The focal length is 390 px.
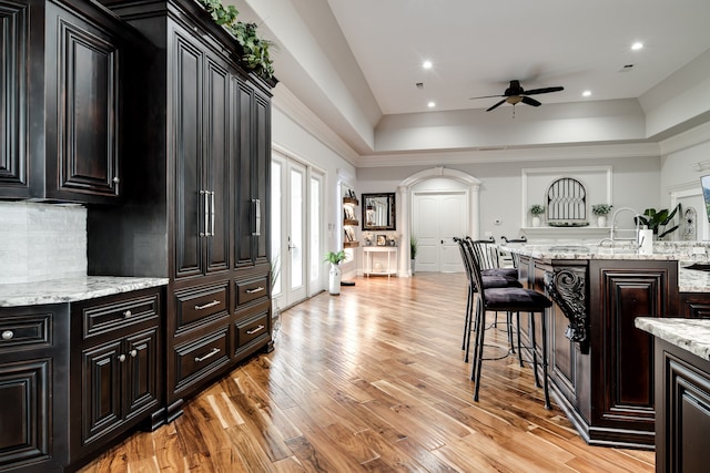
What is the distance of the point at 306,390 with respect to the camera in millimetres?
2707

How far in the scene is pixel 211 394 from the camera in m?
2.61

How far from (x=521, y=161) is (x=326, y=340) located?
7.52 metres

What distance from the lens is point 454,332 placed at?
423cm

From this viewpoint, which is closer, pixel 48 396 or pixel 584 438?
pixel 48 396

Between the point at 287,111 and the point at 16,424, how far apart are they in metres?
4.59

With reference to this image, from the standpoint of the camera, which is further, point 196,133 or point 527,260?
point 527,260

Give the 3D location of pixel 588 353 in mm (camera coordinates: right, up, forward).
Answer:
(1265, -637, 2090)

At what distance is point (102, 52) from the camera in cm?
211

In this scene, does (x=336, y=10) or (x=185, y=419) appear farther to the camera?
(x=336, y=10)

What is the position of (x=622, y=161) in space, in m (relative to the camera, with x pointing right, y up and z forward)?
(6.18, 1.74, 8.90)

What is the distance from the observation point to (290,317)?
5000 mm

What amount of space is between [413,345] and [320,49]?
3835 millimetres

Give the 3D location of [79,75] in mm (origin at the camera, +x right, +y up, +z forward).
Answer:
(-1411, 823, 1975)

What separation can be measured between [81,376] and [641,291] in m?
2.77

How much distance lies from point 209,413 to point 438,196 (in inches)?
354

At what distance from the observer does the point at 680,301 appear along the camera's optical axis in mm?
1966

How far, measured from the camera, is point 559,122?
8.45m

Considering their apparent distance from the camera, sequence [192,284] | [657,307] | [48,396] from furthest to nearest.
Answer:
[192,284] → [657,307] → [48,396]

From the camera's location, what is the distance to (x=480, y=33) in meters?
5.27

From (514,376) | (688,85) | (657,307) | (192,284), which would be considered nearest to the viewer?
(657,307)

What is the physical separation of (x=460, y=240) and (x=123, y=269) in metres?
2.29

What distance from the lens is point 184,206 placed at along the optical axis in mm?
2373
